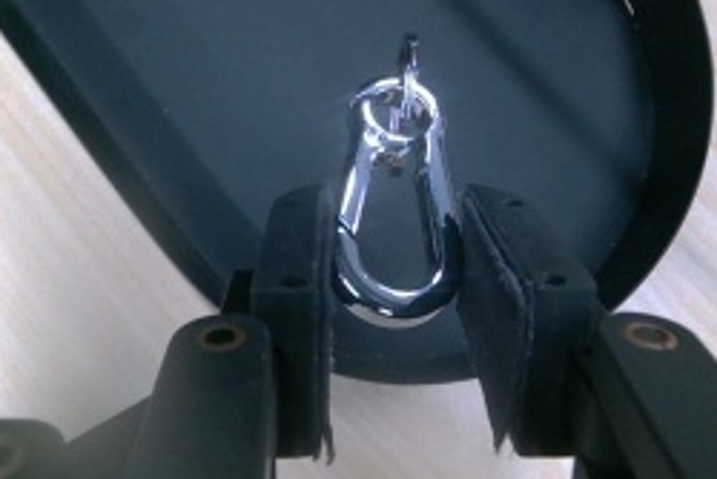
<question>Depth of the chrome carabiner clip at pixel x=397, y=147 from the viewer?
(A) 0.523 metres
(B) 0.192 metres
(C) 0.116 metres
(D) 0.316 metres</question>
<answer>(C)</answer>
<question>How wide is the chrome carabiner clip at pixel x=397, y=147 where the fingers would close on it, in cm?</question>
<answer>1.9 centimetres.</answer>
